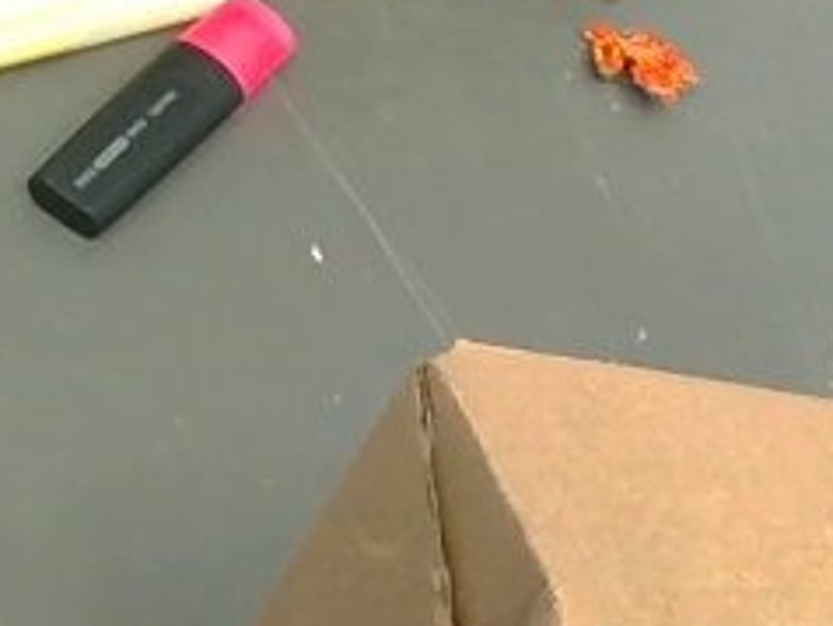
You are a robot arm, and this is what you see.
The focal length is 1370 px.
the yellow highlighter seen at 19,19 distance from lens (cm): 38.9
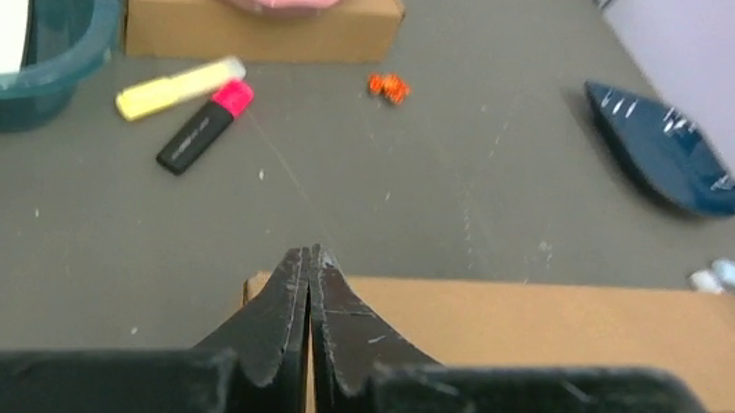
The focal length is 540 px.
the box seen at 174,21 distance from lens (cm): 44.7
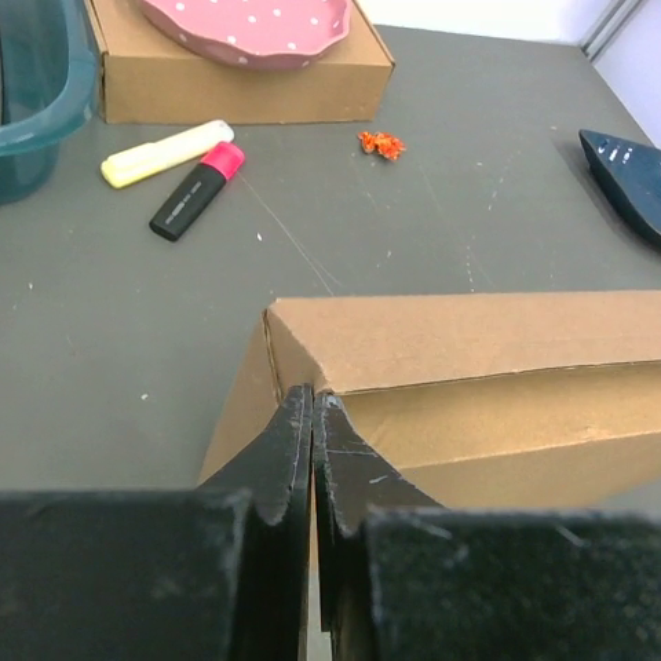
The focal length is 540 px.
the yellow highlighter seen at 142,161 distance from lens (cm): 41.1
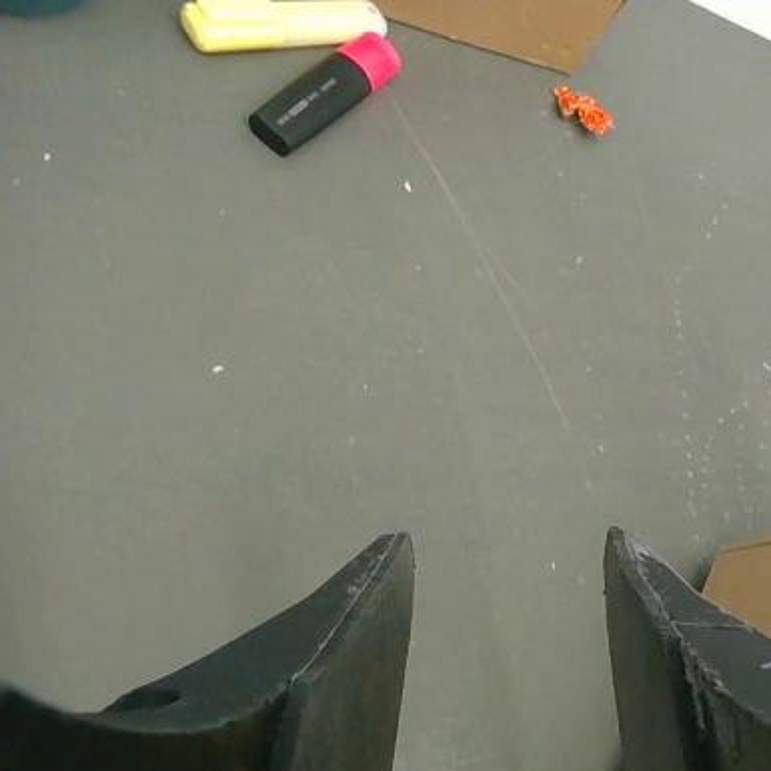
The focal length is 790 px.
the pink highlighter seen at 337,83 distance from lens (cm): 39.0
